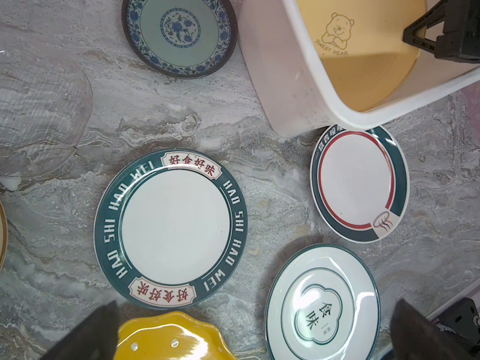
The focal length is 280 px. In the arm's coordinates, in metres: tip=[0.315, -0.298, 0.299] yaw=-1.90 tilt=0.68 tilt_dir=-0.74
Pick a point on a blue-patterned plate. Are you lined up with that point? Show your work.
Blue-patterned plate: pixel (178, 14)
Spot straight below the gripper: (182, 233)
Offset right in the image ≈ -0.015 m
Offset up in the image ≈ 0.281 m
Image right, in the arm's axes = (cos(yaw), sin(yaw)) = (cos(-1.90), sin(-1.90)) = (-0.323, -0.946)
Image up, in the arm's axes = (-sin(yaw), cos(yaw)) = (0.946, -0.323)
Move = offset right × image right + offset up × image up = -0.015 × (-0.323, -0.946) + 0.281 × (0.946, -0.323) = (0.271, -0.077) m
Goal = tip + move = (0.315, -0.298) + (0.271, -0.077) = (0.586, -0.375) m
Distance to move = √(0.271² + (-0.077)²) = 0.282 m
Lined up (within 0.02 m)? 0.282 ≥ 0.02, so no
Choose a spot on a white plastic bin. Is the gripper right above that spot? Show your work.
White plastic bin: pixel (300, 101)
Spot straight below the gripper: (182, 233)
Offset right in the image ≈ 0.110 m
Offset up in the image ≈ 0.137 m
Image right, in the arm's axes = (cos(yaw), sin(yaw)) = (cos(-1.90), sin(-1.90)) = (-0.323, -0.946)
Image up, in the arm's axes = (-sin(yaw), cos(yaw)) = (0.946, -0.323)
Move = offset right × image right + offset up × image up = 0.110 × (-0.323, -0.946) + 0.137 × (0.946, -0.323) = (0.094, -0.148) m
Goal = tip + move = (0.315, -0.298) + (0.094, -0.148) = (0.409, -0.446) m
Distance to move = √(0.094² + (-0.148)²) = 0.175 m
Lined up (within 0.02 m)? 0.175 ≥ 0.02, so no
